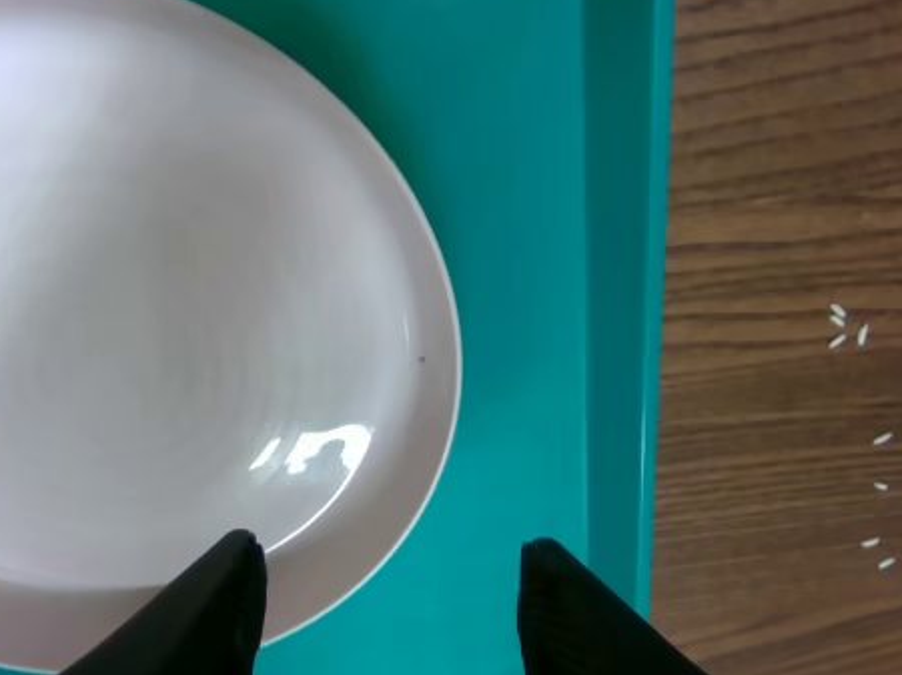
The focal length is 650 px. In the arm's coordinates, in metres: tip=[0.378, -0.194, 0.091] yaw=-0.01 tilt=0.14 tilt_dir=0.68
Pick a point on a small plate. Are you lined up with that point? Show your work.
Small plate: pixel (105, 329)
Going straight down, the gripper lands at: (355, 337)
Offset right in the image ≈ -0.067 m
Offset up in the image ≈ 0.003 m
Image right, in the arm's axes = (cos(yaw), sin(yaw)) = (cos(-0.01), sin(-0.01)) = (1.000, -0.010)
Image up, in the arm's axes = (-sin(yaw), cos(yaw)) = (0.010, 1.000)
Move = offset right × image right + offset up × image up = -0.067 × (1.000, -0.010) + 0.003 × (0.010, 1.000) = (-0.067, 0.004) m
Target = tip + move = (0.378, -0.194) + (-0.067, 0.004) = (0.311, -0.190) m
Distance to move = √((-0.067)² + 0.004²) = 0.067 m
Lined up (within 0.02 m)? 0.067 ≥ 0.02, so no
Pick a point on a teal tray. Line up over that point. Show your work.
Teal tray: pixel (498, 71)
Going straight down, the gripper lands at: (355, 337)
Offset right in the image ≈ 0.035 m
Offset up in the image ≈ 0.068 m
Image right, in the arm's axes = (cos(yaw), sin(yaw)) = (cos(-0.01), sin(-0.01)) = (1.000, -0.010)
Image up, in the arm's axes = (-sin(yaw), cos(yaw)) = (0.010, 1.000)
Move = offset right × image right + offset up × image up = 0.035 × (1.000, -0.010) + 0.068 × (0.010, 1.000) = (0.036, 0.068) m
Target = tip + move = (0.378, -0.194) + (0.036, 0.068) = (0.414, -0.126) m
Distance to move = √(0.036² + 0.068²) = 0.077 m
Already lined up (within 0.02 m)? 0.077 ≥ 0.02, so no
